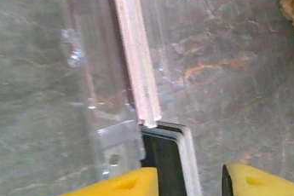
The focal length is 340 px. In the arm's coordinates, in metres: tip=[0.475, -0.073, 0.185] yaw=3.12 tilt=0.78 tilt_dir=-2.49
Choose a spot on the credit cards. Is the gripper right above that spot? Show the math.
Credit cards: pixel (173, 189)
Spot straight below the gripper: (40, 111)
Offset right in the image ≈ 0.049 m
Offset up in the image ≈ -0.039 m
Image right, in the arm's axes = (cos(yaw), sin(yaw)) = (cos(3.12), sin(3.12)) = (-1.000, 0.022)
Image up, in the arm's axes = (-sin(yaw), cos(yaw)) = (-0.022, -1.000)
Move = offset right · image right + offset up · image up = 0.049 · (-1.000, 0.022) + (-0.039) · (-0.022, -1.000) = (-0.048, 0.040) m
New position = tip + move = (0.475, -0.073) + (-0.048, 0.040) = (0.427, -0.033) m
Length of the move = √((-0.048)² + 0.040²) = 0.062 m
Lined up (within 0.02 m)? 0.062 ≥ 0.02, so no
